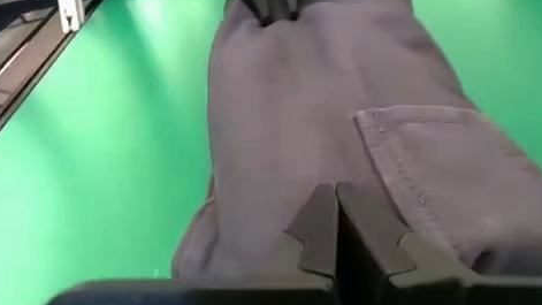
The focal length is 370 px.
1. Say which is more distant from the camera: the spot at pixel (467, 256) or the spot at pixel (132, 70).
The spot at pixel (132, 70).
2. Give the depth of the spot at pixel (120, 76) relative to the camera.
About 34.9 centimeters.
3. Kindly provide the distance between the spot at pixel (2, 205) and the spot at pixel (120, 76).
About 14.5 centimeters.
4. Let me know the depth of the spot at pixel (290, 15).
About 23.3 centimeters.
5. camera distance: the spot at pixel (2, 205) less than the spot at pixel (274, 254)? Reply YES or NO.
NO.
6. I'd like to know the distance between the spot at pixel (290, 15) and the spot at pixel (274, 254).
About 19.7 centimeters.
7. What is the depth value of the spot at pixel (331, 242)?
About 7.0 centimeters.
